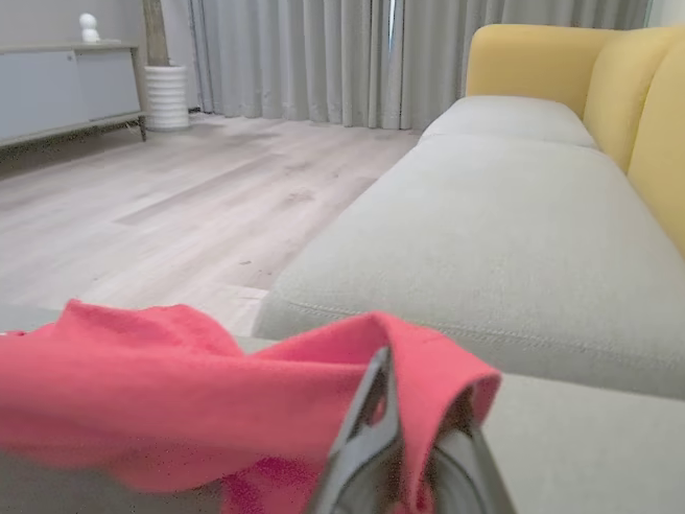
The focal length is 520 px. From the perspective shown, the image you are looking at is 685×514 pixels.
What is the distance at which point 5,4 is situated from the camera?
2566 millimetres

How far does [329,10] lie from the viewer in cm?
346.9

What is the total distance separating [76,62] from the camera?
2.527 m

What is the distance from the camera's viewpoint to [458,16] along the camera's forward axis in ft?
10.676

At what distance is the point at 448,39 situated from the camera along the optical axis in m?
3.319

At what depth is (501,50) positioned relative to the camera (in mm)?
2479

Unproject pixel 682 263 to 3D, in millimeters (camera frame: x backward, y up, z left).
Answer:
(-670, -6, -473)

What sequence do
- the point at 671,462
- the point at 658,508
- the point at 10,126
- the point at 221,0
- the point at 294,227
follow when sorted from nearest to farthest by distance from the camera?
the point at 658,508, the point at 671,462, the point at 294,227, the point at 10,126, the point at 221,0

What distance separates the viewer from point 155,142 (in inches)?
118.20

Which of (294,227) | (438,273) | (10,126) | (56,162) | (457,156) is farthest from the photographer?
(56,162)

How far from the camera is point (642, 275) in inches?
24.15

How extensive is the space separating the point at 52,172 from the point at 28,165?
0.184 metres

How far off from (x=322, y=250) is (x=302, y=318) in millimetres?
126

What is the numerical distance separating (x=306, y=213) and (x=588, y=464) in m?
1.674

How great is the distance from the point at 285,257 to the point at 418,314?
102.9 centimetres

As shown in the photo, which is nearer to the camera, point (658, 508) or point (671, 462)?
point (658, 508)

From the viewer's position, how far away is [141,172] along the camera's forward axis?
2413 mm

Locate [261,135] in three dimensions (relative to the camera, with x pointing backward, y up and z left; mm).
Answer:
(-3258, 714, 470)

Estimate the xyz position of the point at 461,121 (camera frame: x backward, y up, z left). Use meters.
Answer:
(-1.762, 0.453, -0.401)

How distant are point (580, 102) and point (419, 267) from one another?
84.95 inches

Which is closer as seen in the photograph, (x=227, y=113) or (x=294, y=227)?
(x=294, y=227)

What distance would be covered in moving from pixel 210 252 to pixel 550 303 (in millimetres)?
1204

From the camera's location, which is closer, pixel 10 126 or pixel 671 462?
pixel 671 462
